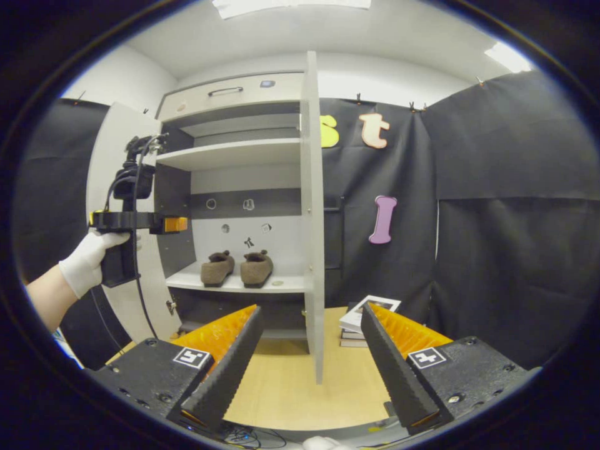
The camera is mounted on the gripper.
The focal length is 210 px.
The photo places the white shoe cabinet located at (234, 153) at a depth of 55.4 centimeters.
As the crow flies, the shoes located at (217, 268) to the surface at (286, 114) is 58.8 centimeters.
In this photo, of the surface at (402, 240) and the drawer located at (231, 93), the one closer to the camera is the drawer located at (231, 93).
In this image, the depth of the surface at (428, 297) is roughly 105.0 centimeters.
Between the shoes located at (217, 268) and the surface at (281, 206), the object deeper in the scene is the surface at (281, 206).
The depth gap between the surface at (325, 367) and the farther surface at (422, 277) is 53.4 centimeters.
